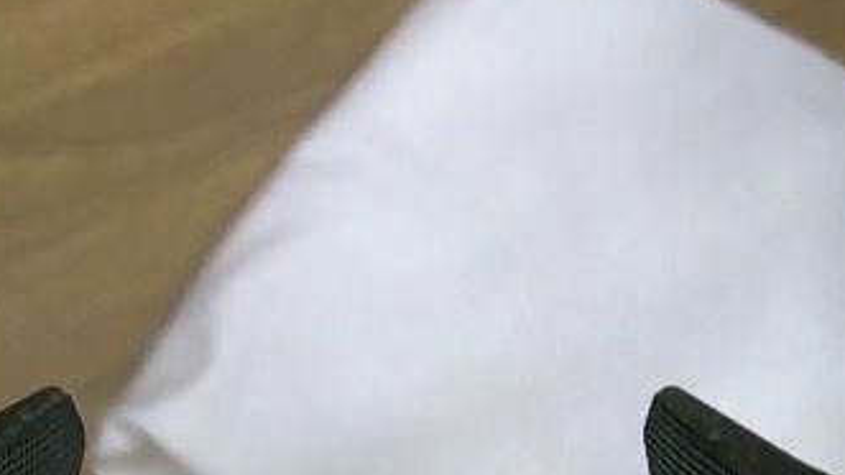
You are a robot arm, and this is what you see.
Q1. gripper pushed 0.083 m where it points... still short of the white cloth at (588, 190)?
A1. yes

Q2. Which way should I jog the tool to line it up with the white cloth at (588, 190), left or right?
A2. right

